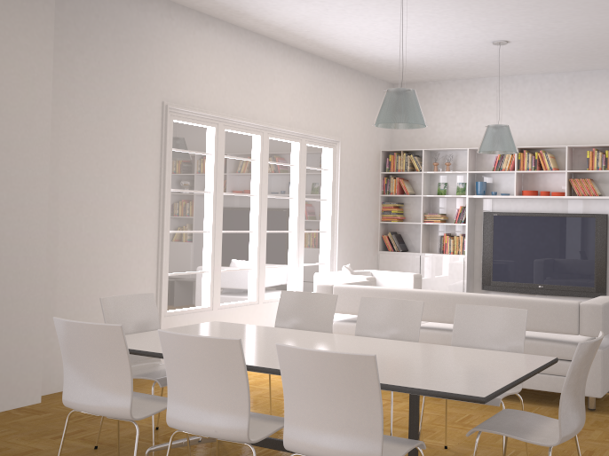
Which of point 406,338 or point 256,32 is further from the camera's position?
point 256,32

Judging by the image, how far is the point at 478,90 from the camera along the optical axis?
10.9m

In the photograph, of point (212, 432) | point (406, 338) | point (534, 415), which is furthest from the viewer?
point (406, 338)

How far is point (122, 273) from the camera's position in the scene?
23.4 ft

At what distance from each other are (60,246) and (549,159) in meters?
6.31

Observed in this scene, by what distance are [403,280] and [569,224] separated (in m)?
2.46

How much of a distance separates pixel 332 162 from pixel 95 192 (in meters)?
4.01

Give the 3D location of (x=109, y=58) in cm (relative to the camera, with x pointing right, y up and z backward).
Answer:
(-169, 148, -689)

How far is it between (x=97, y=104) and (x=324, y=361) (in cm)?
435

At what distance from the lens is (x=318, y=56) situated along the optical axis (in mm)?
9788

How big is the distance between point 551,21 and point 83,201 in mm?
4810

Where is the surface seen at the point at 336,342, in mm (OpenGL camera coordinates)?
(195, -683, -4705)

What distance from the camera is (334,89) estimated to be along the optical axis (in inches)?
399

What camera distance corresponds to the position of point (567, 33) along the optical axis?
8141mm

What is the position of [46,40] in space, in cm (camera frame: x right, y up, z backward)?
(-197, 144, -611)

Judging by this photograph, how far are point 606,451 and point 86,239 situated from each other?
4.37m

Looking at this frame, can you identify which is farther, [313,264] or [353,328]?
[313,264]

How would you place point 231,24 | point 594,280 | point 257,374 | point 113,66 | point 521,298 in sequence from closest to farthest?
1. point 521,298
2. point 113,66
3. point 257,374
4. point 231,24
5. point 594,280

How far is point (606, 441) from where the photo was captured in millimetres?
5267

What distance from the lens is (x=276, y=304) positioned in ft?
30.1

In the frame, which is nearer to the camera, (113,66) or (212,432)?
(212,432)

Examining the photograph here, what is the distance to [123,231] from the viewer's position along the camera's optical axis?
711 cm

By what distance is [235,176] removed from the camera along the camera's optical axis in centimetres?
853
